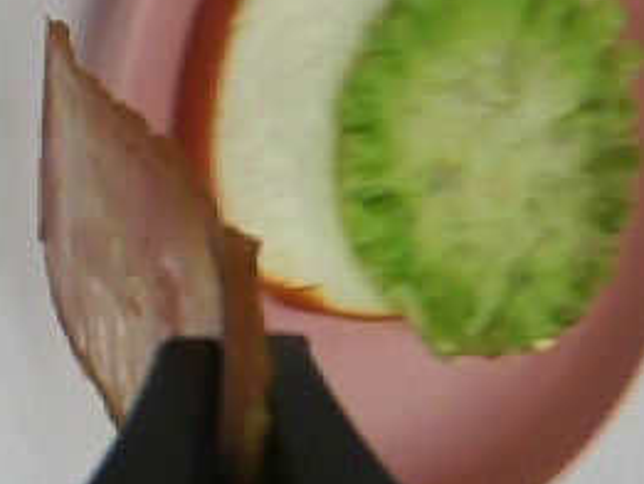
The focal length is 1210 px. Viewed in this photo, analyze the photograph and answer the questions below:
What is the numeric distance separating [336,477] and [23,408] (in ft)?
0.718

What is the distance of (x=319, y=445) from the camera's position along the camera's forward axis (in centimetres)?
9.7

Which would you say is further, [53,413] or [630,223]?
[630,223]

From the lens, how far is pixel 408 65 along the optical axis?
0.325m

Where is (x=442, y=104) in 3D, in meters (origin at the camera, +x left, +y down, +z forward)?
(-0.033, -0.037, 0.333)

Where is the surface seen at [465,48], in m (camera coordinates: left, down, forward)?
(-0.039, -0.053, 0.336)

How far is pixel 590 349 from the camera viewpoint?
1.279 feet

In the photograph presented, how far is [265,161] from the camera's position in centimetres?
30.5

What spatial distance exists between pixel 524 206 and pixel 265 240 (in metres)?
0.087

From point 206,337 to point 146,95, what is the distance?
19.0 cm

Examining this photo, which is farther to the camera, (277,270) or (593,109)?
(593,109)

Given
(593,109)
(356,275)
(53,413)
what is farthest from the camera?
(593,109)

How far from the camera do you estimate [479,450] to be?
0.372 m

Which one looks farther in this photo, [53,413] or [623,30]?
[623,30]

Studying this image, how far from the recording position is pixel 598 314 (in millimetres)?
393

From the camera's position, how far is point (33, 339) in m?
0.297

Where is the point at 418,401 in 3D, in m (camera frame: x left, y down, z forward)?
(-0.028, 0.046, 0.367)

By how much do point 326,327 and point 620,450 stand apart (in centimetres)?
14.0

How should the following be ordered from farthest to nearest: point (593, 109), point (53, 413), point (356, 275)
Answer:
point (593, 109), point (356, 275), point (53, 413)

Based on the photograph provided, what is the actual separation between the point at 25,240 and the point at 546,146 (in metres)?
0.155

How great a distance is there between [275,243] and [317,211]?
15 mm

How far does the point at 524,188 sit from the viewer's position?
14.04 inches

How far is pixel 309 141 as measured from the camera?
31.2 cm
